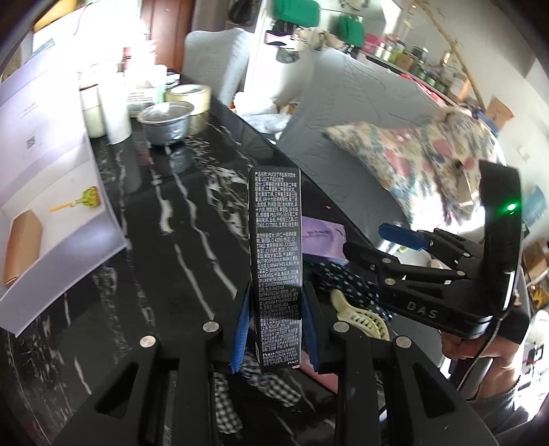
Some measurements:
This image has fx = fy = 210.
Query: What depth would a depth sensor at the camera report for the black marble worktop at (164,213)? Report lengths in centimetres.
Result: Approximately 22.0 cm
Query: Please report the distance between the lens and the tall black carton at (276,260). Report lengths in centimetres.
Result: Approximately 10.3 cm
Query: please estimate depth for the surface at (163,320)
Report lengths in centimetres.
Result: Approximately 15.5 cm
